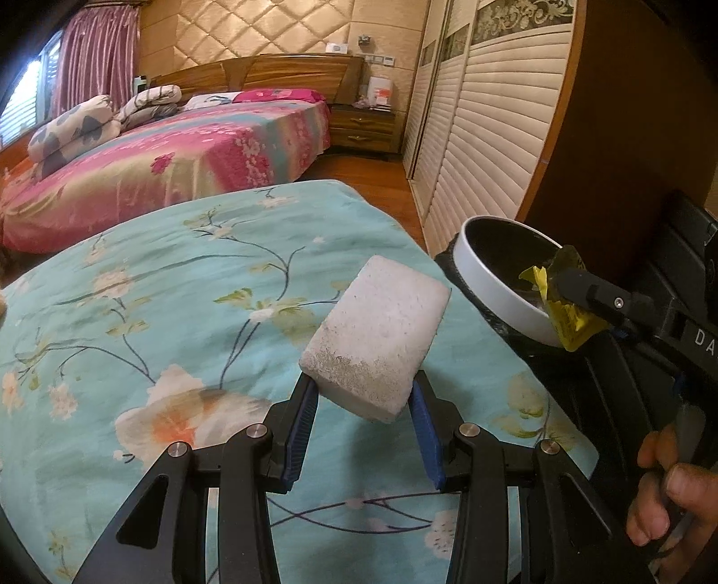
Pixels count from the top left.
Prompt: If the lens is focused on the wooden nightstand at (352, 126), should I tell the photographer to turn the focus nearer or farther to sharpen the white foam block at (365, 356)?
(A) nearer
(B) farther
Response: A

Prompt: If a banner gradually covered the image from the bottom up, which of the wooden nightstand at (352, 126) or the white foam block at (365, 356) would be hidden first?
(A) the wooden nightstand
(B) the white foam block
Response: B

